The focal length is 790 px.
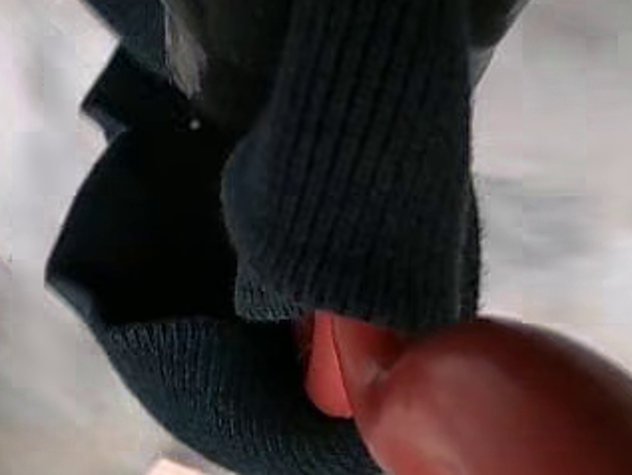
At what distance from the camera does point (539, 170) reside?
2.508 feet

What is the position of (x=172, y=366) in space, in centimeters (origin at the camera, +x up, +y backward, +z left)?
(-1.7, -10.8, 2.0)

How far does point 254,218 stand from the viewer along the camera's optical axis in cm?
6.2

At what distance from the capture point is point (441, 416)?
0.213ft

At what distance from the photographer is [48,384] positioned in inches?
41.19

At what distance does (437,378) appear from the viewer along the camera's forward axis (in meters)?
0.066

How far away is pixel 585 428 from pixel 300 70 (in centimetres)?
3.1

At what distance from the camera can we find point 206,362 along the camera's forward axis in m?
0.107

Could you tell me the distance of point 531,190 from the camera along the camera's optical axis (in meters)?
0.775

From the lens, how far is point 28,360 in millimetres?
1035

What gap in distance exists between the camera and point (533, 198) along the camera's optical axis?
77.9 centimetres

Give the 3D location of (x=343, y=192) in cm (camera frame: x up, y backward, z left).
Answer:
(0.3, -6.0, -0.2)

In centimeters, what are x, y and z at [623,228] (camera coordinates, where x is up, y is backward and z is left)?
(1.0, -77.8, -29.1)

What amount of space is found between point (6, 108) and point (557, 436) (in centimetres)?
90.5
